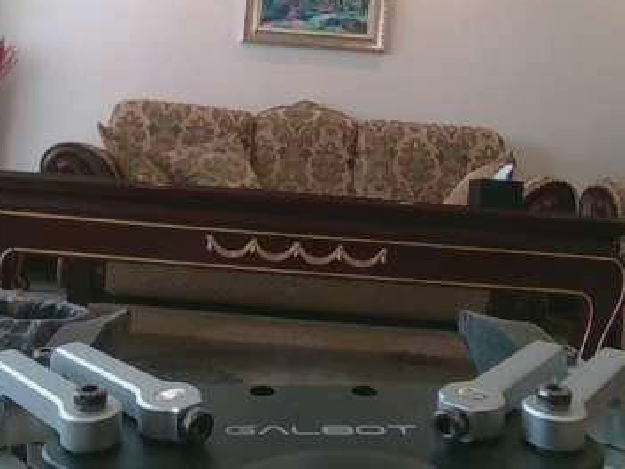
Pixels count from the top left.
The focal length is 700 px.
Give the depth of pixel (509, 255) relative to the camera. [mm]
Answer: Roughly 1810 millimeters from the viewpoint.
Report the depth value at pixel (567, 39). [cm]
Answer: It's roughly 392.6 centimeters from the lens.
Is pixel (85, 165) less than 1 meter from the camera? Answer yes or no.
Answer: No
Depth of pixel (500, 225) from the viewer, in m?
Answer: About 1.789 meters from the camera.
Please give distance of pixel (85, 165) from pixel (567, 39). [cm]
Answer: Looks like 274.7 centimeters.
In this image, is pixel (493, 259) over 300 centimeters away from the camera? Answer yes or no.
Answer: No
